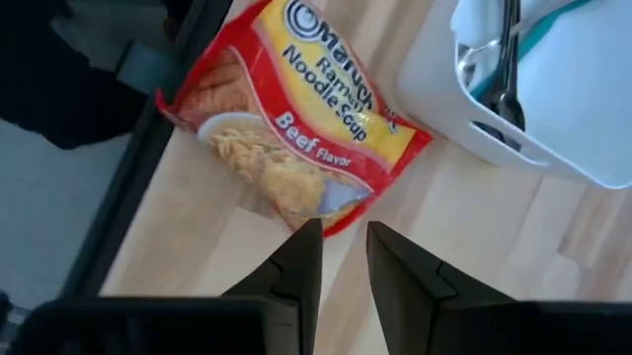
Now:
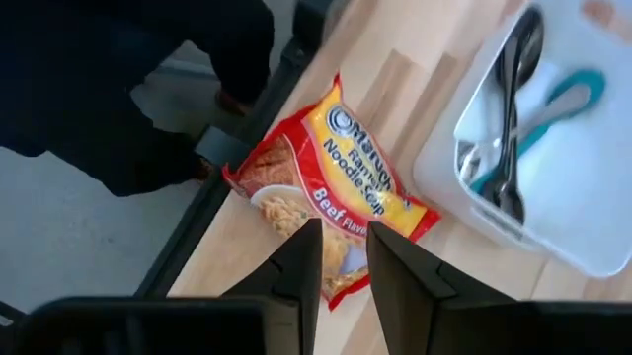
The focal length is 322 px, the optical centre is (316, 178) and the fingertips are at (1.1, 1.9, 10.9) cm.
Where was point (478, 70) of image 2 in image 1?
out of view
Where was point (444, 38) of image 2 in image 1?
out of view
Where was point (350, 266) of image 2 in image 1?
[329, 206]
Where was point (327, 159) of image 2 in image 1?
[289, 72]
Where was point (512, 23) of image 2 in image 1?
out of view
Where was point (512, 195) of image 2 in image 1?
[511, 106]
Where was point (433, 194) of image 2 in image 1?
[422, 111]
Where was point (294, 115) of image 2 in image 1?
[240, 17]
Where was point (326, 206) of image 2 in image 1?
[294, 135]
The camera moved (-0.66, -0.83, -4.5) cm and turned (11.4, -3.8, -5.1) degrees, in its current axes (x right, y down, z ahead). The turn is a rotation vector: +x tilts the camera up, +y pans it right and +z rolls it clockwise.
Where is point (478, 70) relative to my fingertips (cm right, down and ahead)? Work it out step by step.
Same point in image 1: out of view, so can't triangulate
Depth ≈ 26.1 cm
Right of the camera ≈ 13.3 cm
Down from the camera ≈ -8.8 cm
From the fingertips = (right, down, depth) − fingertips = (13.3, -8.8, 26.1) − (1.1, 1.9, 10.9) = (12.2, -10.7, 15.2) cm
Between the fingers? no
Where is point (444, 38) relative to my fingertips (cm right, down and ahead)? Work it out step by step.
Same point in image 1: out of view, so can't triangulate
Depth ≈ 29.8 cm
Right of the camera ≈ 12.0 cm
Down from the camera ≈ -13.0 cm
From the fingertips = (right, down, depth) − fingertips = (12.0, -13.0, 29.8) − (1.1, 1.9, 10.9) = (10.9, -14.9, 18.9) cm
Between the fingers? no
